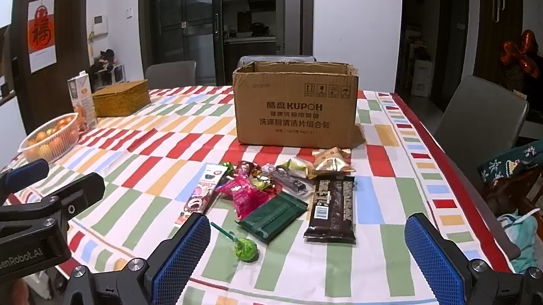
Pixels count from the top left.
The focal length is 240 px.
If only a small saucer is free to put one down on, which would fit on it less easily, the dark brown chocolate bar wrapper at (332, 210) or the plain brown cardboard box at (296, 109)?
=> the plain brown cardboard box
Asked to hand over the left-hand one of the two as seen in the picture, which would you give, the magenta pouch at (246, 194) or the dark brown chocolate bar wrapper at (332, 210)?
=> the magenta pouch
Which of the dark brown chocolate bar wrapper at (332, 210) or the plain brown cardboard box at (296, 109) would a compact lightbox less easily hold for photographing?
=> the plain brown cardboard box
